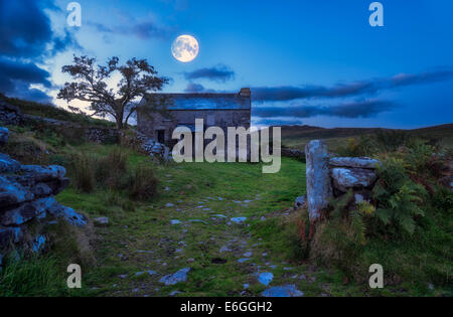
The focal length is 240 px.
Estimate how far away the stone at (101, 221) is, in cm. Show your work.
Endpoints: (93, 220), (109, 220)
Actual size ≈ 36.5 cm
Size in pixels = 109 - 93 = 16 px
Depth = focal length × actual size / size in pixels = 240 × 36.5 / 16 = 547.5 cm
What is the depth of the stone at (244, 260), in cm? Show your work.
Endpoints: (237, 260), (250, 259)
Actual size ≈ 21.9 cm
Size in pixels = √((250 - 237)² + (260 - 259)²) = 13 px
Depth = focal length × actual size / size in pixels = 240 × 21.9 / 13 = 404.3 cm
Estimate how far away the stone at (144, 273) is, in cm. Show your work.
Endpoints: (134, 274), (156, 272)
Actual size ≈ 33.1 cm
Size in pixels = √((156 - 134)² + (274 - 272)²) = 22 px
Depth = focal length × actual size / size in pixels = 240 × 33.1 / 22 = 361.1 cm
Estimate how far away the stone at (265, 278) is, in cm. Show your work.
Endpoints: (257, 279), (273, 279)
Actual size ≈ 21.6 cm
Size in pixels = 273 - 257 = 16 px
Depth = focal length × actual size / size in pixels = 240 × 21.6 / 16 = 324.0 cm
